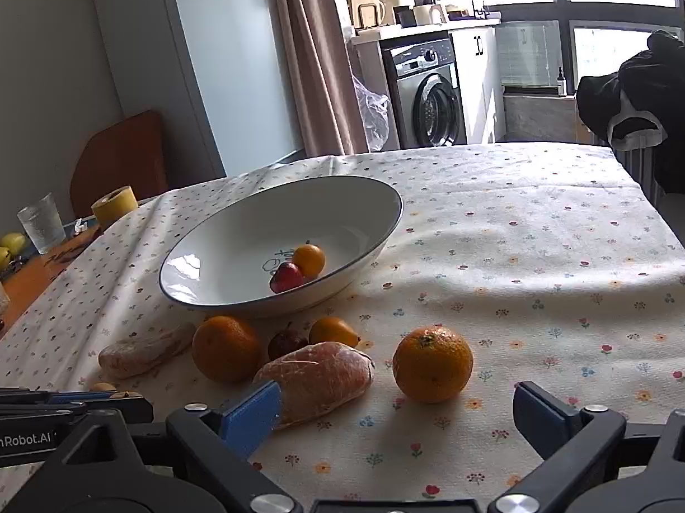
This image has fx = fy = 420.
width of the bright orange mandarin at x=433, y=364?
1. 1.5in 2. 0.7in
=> 1. 1.5in
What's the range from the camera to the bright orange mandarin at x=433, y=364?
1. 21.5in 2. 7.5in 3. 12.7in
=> 2. 7.5in
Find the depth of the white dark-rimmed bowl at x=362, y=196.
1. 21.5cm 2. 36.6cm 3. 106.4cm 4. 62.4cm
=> 2. 36.6cm
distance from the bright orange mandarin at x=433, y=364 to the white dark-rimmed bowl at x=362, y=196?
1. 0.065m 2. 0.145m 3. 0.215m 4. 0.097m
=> 3. 0.215m
